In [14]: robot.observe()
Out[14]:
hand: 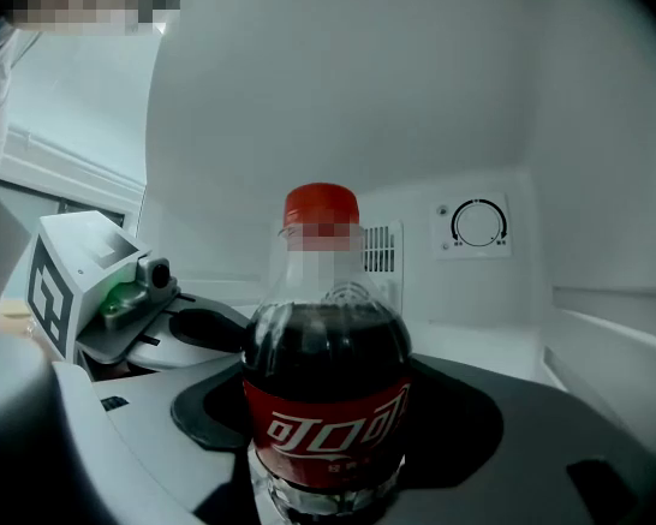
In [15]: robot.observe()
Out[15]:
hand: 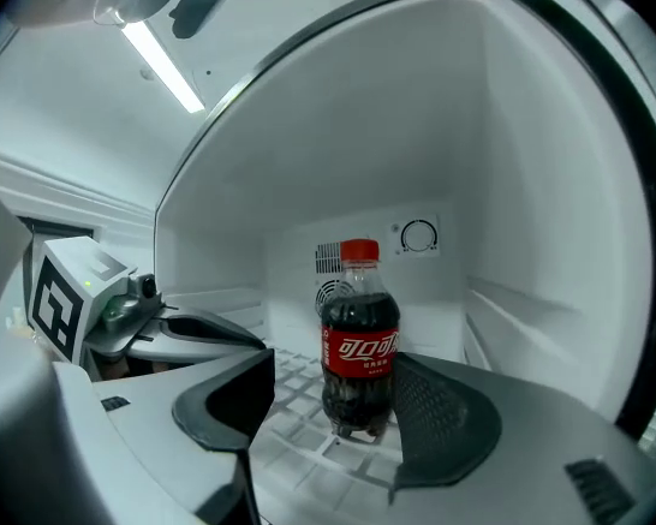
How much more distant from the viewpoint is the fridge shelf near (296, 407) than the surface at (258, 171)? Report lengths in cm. ~4.9 cm
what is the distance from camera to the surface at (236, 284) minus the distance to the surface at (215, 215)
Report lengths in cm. ~9.3 cm
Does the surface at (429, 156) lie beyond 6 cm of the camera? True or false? true
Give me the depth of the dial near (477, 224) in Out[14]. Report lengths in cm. ~11.8 cm
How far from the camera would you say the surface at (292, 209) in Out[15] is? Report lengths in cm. ~23.6 cm
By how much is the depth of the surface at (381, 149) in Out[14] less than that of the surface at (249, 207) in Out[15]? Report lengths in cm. 8.9 cm
